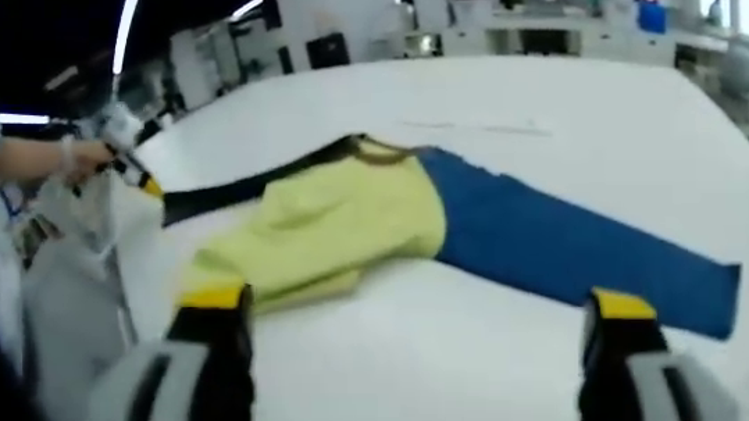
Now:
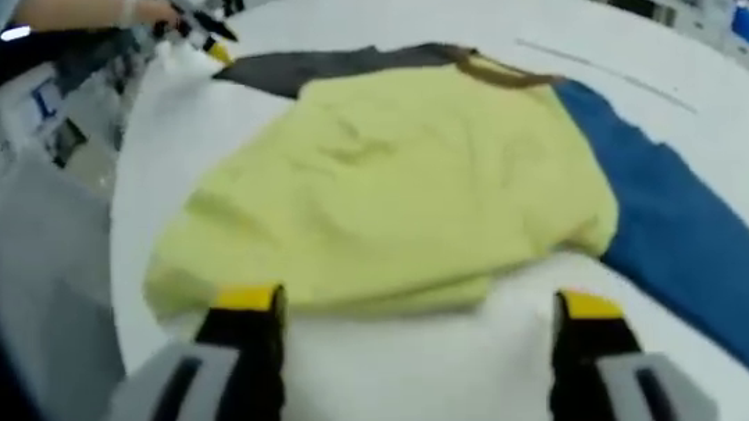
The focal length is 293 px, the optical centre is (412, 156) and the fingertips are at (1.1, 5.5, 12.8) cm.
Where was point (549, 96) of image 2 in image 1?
[414, 163]
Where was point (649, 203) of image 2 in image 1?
[478, 218]
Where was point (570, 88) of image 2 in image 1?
[431, 154]
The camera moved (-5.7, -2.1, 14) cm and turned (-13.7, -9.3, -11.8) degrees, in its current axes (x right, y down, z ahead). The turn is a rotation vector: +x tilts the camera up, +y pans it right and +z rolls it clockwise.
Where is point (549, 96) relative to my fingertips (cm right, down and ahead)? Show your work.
Same point in image 1: (414, 163)
Lens distortion: too large to triangulate
Estimated depth ≈ 25.8 cm
Right of the camera ≈ 13.2 cm
Down from the camera ≈ -5.8 cm
Offset = (right, down, depth) − fingertips = (13.2, -5.8, 25.8) − (1.1, 5.5, 12.8) = (12.1, -11.3, 13.0) cm
Between the fingers? no
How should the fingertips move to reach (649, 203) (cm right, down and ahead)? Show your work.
Same point in image 1: (478, 218)
Lens distortion: too large to triangulate
Estimated depth ≈ 15.5 cm
Right of the camera ≈ 16.7 cm
Down from the camera ≈ 3.3 cm
Offset = (right, down, depth) − fingertips = (16.7, 3.3, 15.5) − (1.1, 5.5, 12.8) = (15.6, -2.2, 2.7) cm
Between the fingers? no
